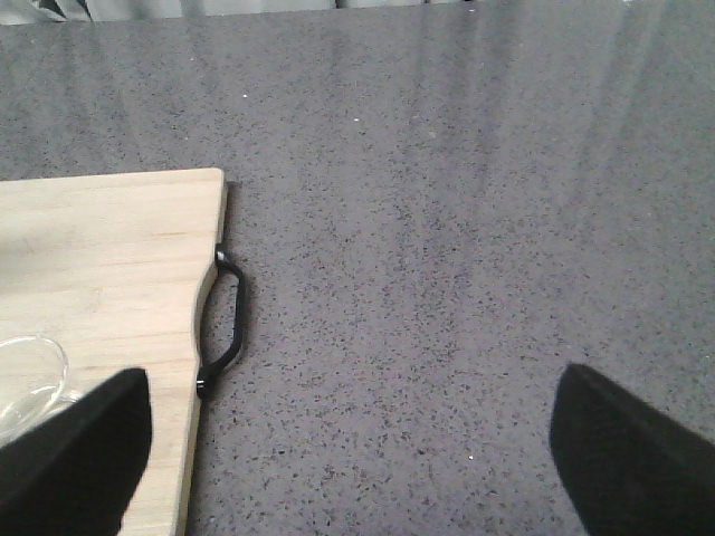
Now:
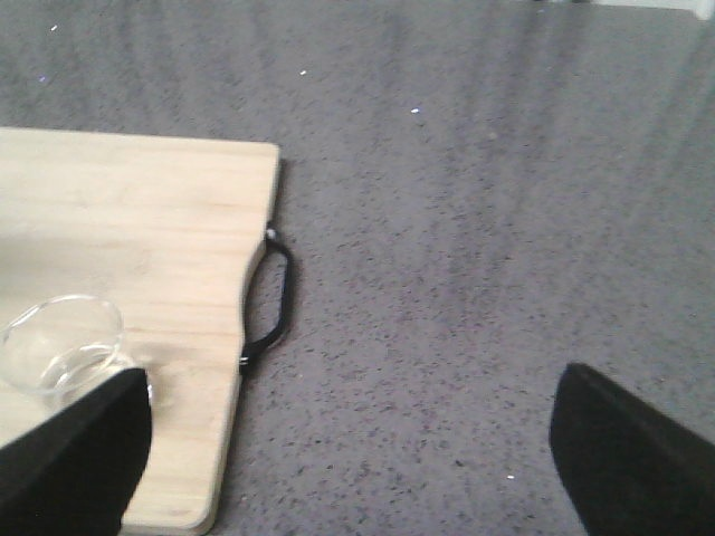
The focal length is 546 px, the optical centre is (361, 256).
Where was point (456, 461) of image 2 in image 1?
[417, 450]
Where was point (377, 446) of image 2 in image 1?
[340, 447]
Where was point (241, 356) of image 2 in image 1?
[197, 380]
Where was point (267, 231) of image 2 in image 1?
[217, 254]
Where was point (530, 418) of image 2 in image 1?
[485, 397]
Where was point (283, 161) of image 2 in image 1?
[229, 183]
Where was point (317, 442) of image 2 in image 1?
[281, 453]
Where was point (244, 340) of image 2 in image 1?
[199, 363]
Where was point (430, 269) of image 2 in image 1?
[381, 270]
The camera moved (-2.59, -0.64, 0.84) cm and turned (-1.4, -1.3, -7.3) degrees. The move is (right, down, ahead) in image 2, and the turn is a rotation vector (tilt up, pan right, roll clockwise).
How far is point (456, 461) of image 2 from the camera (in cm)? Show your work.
In image 1: (417, 450)
Lens distortion: small
With the camera's turn undone = (417, 450) rotated by (1.4, 1.3, 7.3) degrees = (405, 442)
Parallax in x = 405 − 456 = -51 px
Pixels from centre = 405 − 361 = 44 px
Depth = (focal length × move right − pixels from centre × move ahead) / parallax = (546 × (-2.59) − 44 × 0.84) / (-51) = (-1414.14 − 36.96) / (-51) = -1451.1 / (-51) = 28.5 cm
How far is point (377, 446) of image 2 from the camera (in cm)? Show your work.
In image 1: (340, 447)
Lens distortion: small
With the camera's turn undone = (340, 447) rotated by (1.4, 1.3, 7.3) degrees = (329, 429)
Parallax in x = 329 − 377 = -48 px
Pixels from centre = 329 − 361 = -32 px
Depth = (focal length × move right − pixels from centre × move ahead) / parallax = (546 × (-2.59) − (-32) × 0.84) / (-48) = (-1414.14 − (-26.88)) / (-48) = -1387.26 / (-48) = 28.9 cm
